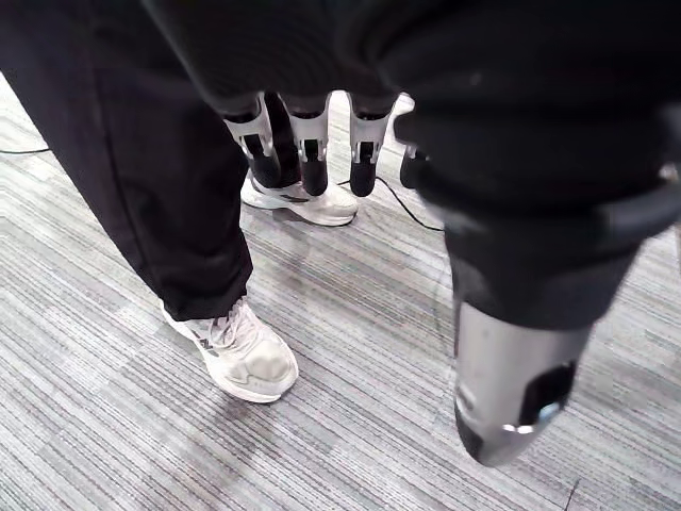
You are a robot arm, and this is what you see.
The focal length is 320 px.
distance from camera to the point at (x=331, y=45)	0.07 meters.
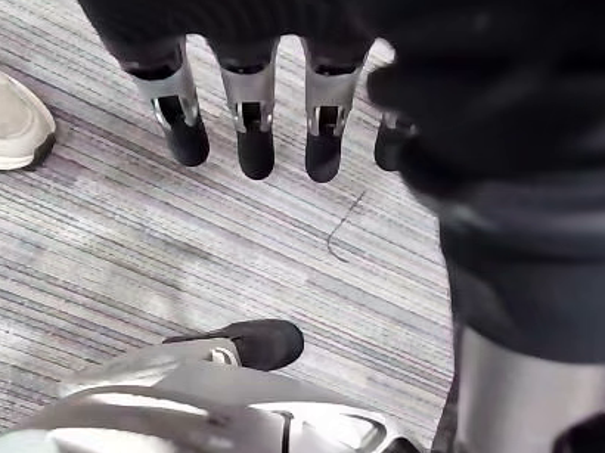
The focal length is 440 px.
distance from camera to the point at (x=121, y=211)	0.56 meters.
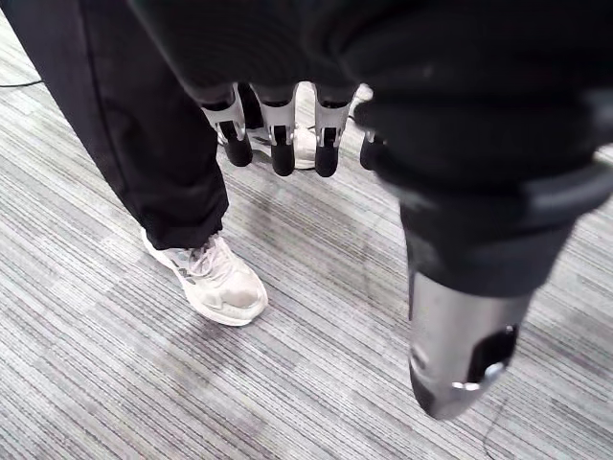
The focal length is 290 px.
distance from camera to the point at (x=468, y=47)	0.05 meters.
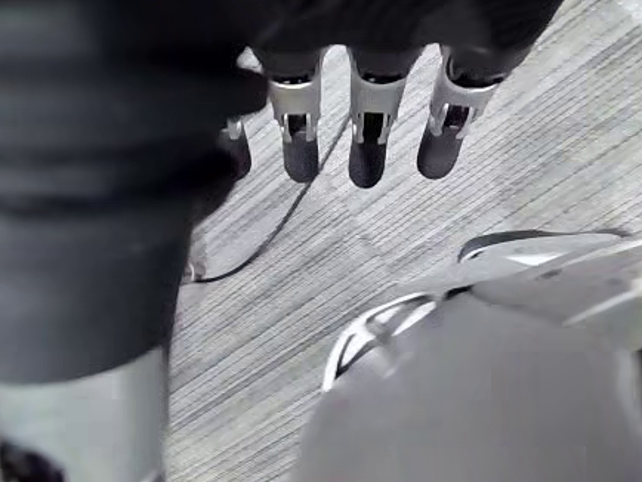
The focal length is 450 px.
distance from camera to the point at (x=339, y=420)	0.15 meters.
